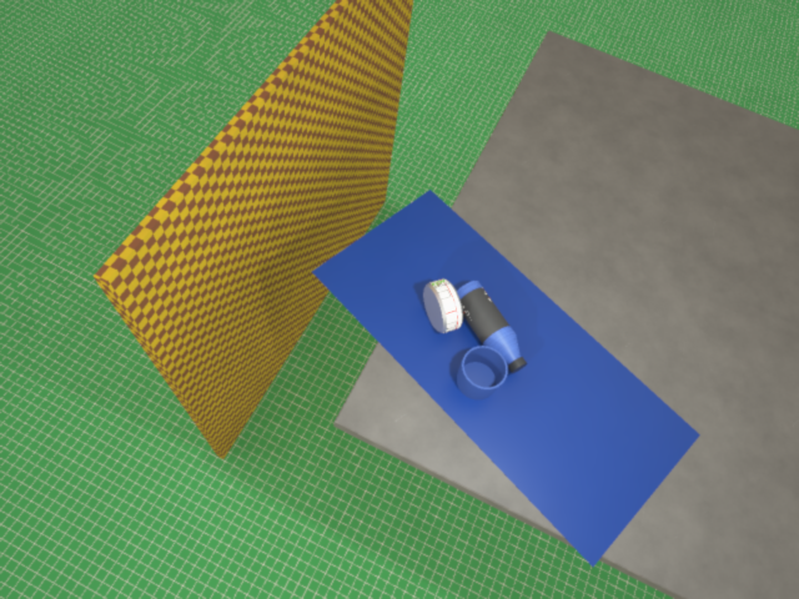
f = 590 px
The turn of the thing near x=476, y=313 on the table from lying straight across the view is 60°.
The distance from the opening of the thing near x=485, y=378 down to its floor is 0.054 m.
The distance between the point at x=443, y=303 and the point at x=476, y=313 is 0.070 m.
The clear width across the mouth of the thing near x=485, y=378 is 0.066 m.
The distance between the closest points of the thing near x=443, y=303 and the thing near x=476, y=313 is 0.011 m.
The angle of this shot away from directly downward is 29°.
